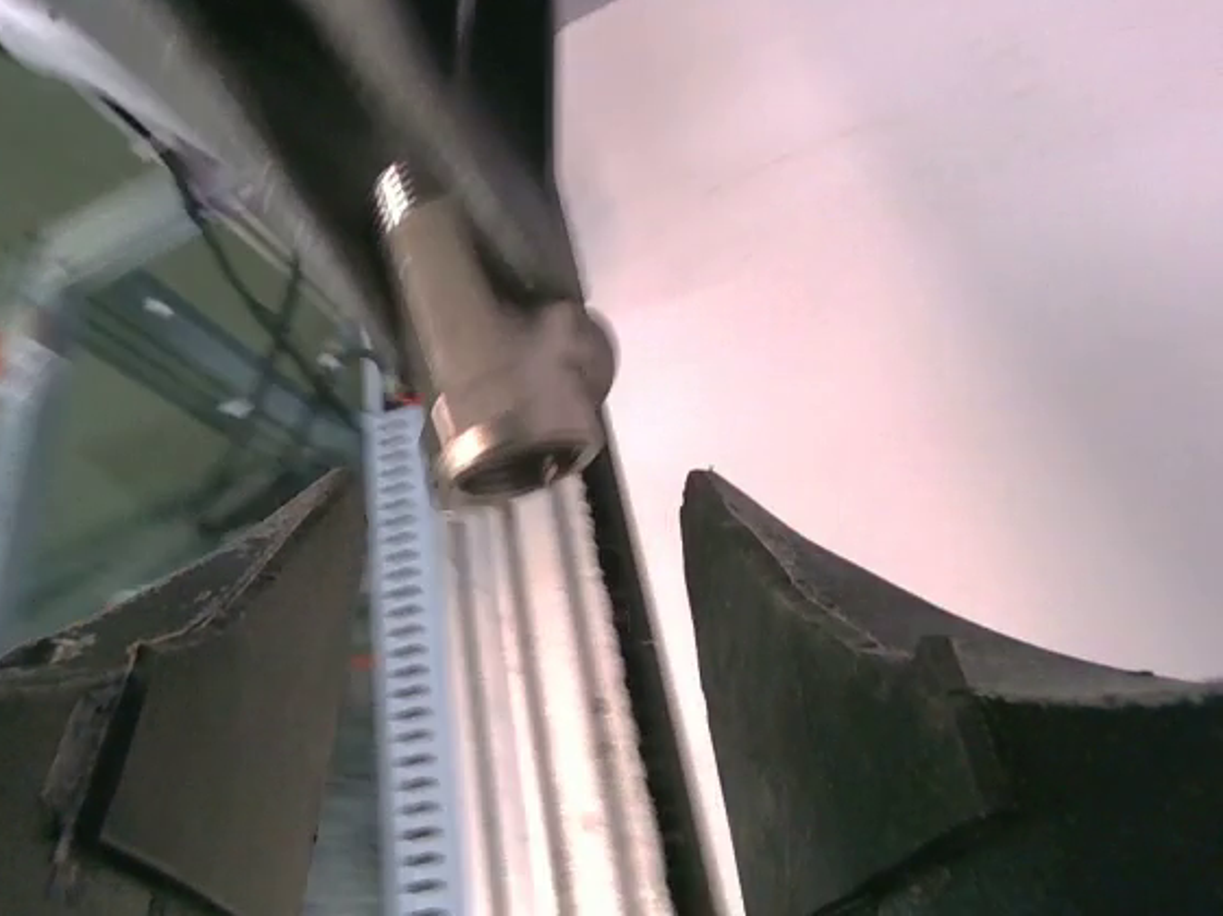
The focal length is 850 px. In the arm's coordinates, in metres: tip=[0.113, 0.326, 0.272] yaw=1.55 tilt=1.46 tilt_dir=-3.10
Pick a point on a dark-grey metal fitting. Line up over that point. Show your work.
Dark-grey metal fitting: at (517, 380)
Where the gripper would land: (521, 488)
Offset right in the image ≈ 0.013 m
Offset up in the image ≈ 0.004 m
Image right, in the arm's axes = (cos(yaw), sin(yaw)) = (cos(1.55), sin(1.55)) = (0.021, 1.000)
Image up, in the arm's axes = (-sin(yaw), cos(yaw)) = (-1.000, 0.021)
Move = offset right × image right + offset up × image up = 0.013 × (0.021, 1.000) + 0.004 × (-1.000, 0.021) = (-0.004, 0.013) m
New position = tip + move = (0.113, 0.326) + (-0.004, 0.013) = (0.109, 0.339) m
Distance to move = √((-0.004)² + 0.013²) = 0.014 m
Lined up already (within 0.02 m)? 0.014 < 0.02, so yes
